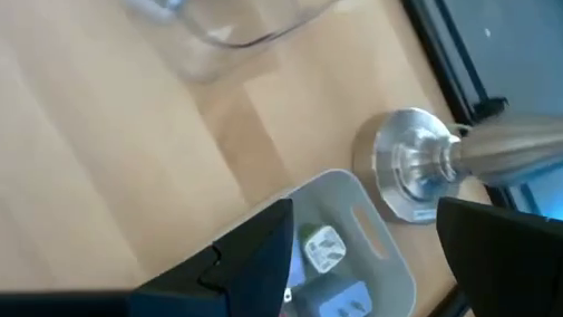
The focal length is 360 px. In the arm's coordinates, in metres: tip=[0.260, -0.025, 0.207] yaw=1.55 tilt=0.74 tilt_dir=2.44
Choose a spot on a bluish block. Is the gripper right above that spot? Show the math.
Bluish block: at (343, 306)
Spot straight below the gripper: (214, 218)
Error right in the image ≈ 0.091 m
Error up in the image ≈ -0.067 m
Image right, in the arm's axes = (cos(yaw), sin(yaw)) = (cos(1.55), sin(1.55)) = (0.021, 1.000)
Image up, in the arm's axes = (-sin(yaw), cos(yaw)) = (-1.000, 0.021)
Move = error right × image right + error up × image up = 0.091 × (0.021, 1.000) + (-0.067) × (-1.000, 0.021) = (0.069, 0.090) m
Target = tip + move = (0.260, -0.025) + (0.069, 0.090) = (0.329, 0.065) m
Length of the move = √(0.069² + 0.090²) = 0.113 m
Lined up (within 0.02 m)? 0.113 ≥ 0.02, so no
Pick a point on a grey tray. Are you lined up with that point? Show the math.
Grey tray: at (388, 256)
Spot straight below the gripper: (214, 218)
Error right in the image ≈ 0.130 m
Error up in the image ≈ -0.029 m
Image right, in the arm's axes = (cos(yaw), sin(yaw)) = (cos(1.55), sin(1.55)) = (0.021, 1.000)
Image up, in the arm's axes = (-sin(yaw), cos(yaw)) = (-1.000, 0.021)
Move = error right × image right + error up × image up = 0.130 × (0.021, 1.000) + (-0.029) × (-1.000, 0.021) = (0.032, 0.129) m
Target = tip + move = (0.260, -0.025) + (0.032, 0.129) = (0.292, 0.104) m
Length of the move = √(0.032² + 0.129²) = 0.133 m
Lined up (within 0.02 m)? 0.133 ≥ 0.02, so no
